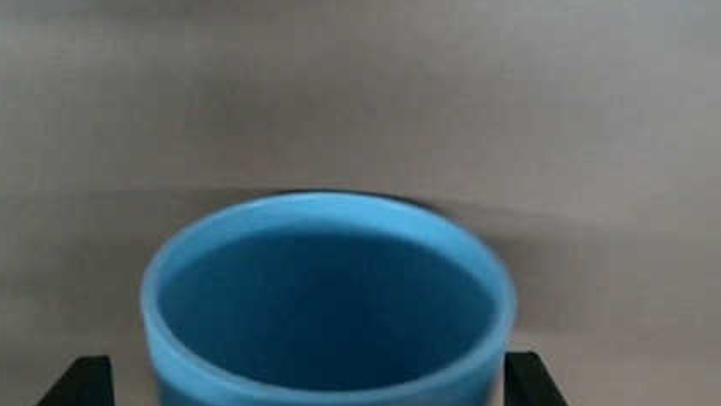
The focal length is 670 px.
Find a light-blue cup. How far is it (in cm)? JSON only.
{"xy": [327, 328], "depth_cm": 18.1}
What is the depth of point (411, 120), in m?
0.166
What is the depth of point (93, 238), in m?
0.177
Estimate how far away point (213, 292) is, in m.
0.168
